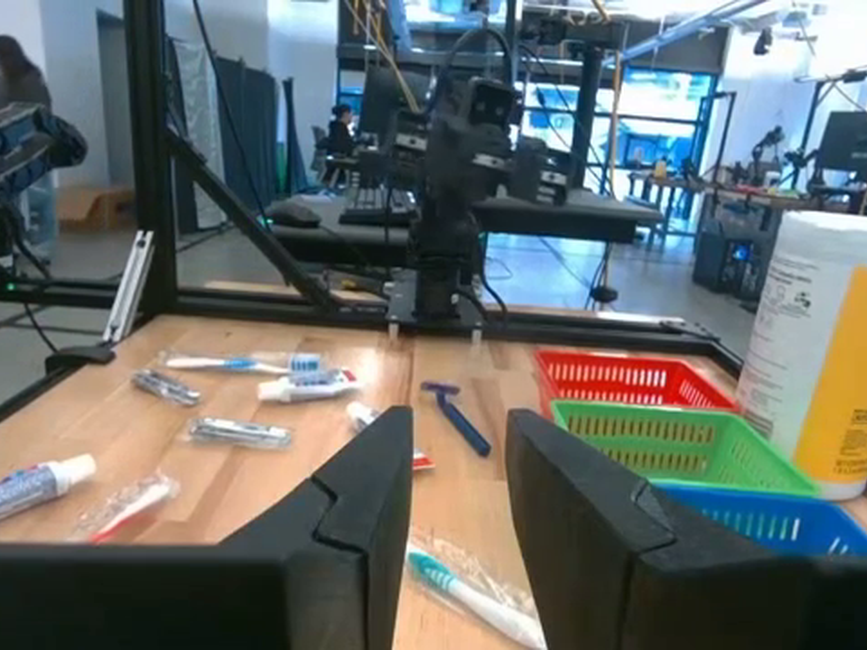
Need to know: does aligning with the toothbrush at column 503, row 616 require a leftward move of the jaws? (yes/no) No.
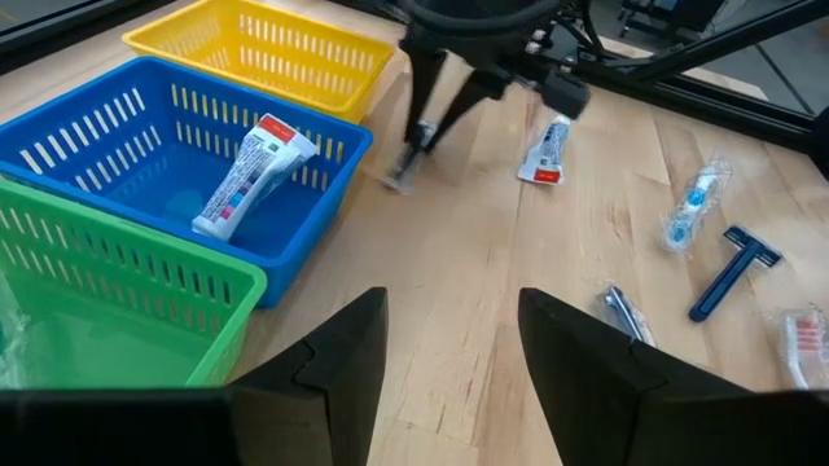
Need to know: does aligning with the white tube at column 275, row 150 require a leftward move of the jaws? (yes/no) Yes.
